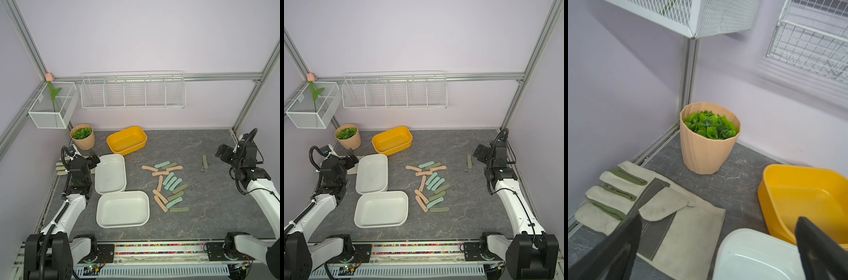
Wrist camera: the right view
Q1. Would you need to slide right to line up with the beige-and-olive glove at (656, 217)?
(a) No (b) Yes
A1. a

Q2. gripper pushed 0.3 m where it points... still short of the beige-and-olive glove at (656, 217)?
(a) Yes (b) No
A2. b

